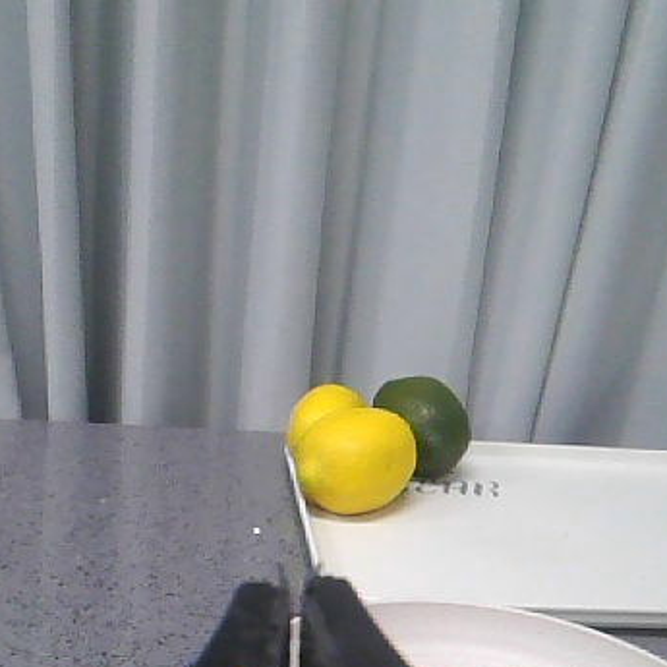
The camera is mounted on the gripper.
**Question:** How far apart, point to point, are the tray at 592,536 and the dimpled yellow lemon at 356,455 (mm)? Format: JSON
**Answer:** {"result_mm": 153}

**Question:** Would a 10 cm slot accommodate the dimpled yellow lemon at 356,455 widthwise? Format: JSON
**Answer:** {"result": true}

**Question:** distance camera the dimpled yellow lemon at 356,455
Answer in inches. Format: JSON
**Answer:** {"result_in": 21.6}

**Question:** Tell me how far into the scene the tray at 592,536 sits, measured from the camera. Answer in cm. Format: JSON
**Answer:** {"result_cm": 57.3}

